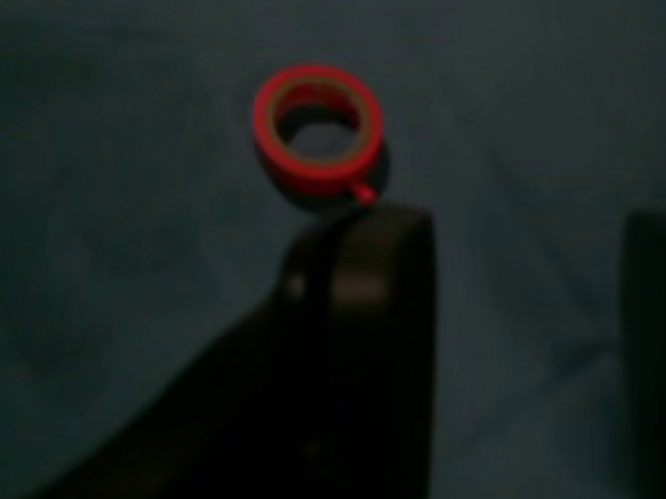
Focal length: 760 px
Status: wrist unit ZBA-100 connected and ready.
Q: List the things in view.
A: Red tape roll, dark gripper fingers, dark creased surface
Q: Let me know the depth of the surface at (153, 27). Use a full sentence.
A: Relative to the camera, the surface at (153, 27) sits at a depth of 30.9 cm.
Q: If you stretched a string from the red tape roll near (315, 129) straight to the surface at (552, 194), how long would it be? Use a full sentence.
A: A straight line from the red tape roll near (315, 129) to the surface at (552, 194) would be 9.6 cm long.
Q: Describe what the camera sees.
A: The photo is dim and blurry, showing a red ring-shaped roll that looks like tape on a dark bluish-grey surface with faint creases. A dark gripper finger reaches up from the bottom towards it, and part of another dark finger shows at the right edge.
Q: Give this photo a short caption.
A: Gripper near a roll of tape
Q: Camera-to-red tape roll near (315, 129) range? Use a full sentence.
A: The depth of the red tape roll near (315, 129) is 29.8 cm.
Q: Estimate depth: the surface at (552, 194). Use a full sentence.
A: The distance from the camera to the surface at (552, 194) comes out to 30.3 cm.
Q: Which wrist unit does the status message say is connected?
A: ZBA-100
